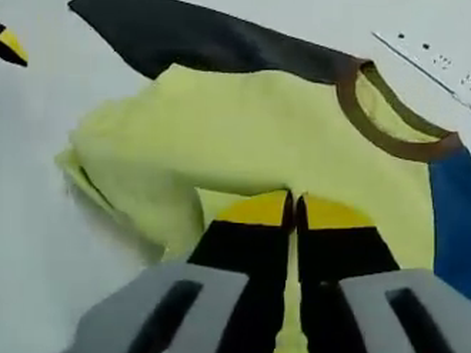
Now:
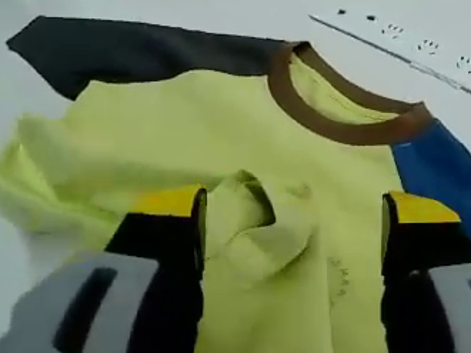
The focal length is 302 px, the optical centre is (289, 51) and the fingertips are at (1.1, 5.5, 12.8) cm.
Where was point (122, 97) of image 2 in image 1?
[203, 86]
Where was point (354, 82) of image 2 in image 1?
[407, 104]
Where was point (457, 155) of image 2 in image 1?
out of view
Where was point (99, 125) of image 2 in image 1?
[180, 110]
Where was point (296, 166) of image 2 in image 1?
[354, 169]
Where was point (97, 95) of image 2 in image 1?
[179, 79]
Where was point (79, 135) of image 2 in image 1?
[159, 117]
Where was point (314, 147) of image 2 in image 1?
[370, 156]
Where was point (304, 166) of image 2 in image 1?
[361, 170]
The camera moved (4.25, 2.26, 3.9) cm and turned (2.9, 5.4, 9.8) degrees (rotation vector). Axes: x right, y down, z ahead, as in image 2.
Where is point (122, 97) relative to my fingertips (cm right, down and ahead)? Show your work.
Same point in image 1: (203, 86)
Lens distortion: too large to triangulate
Depth ~ 23.1 cm
Right of the camera ~ -14.6 cm
Down from the camera ~ 4.0 cm
Offset = (right, down, depth) - fingertips = (-14.6, 4.0, 23.1) - (1.1, 5.5, 12.8) = (-15.7, -1.5, 10.3) cm
Between the fingers? no
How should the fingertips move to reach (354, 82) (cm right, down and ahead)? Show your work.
Same point in image 1: (407, 104)
Lens distortion: too large to triangulate
Depth ~ 25.1 cm
Right of the camera = (x - centre x) * depth / focal length = (354 - 289) * 25.1 / 302 = 5.4 cm
Down from the camera = (y - centre y) * depth / focal length = (82 - 51) * 25.1 / 302 = 2.6 cm
Offset = (right, down, depth) - fingertips = (5.4, 2.6, 25.1) - (1.1, 5.5, 12.8) = (4.3, -2.9, 12.3) cm
Between the fingers? no
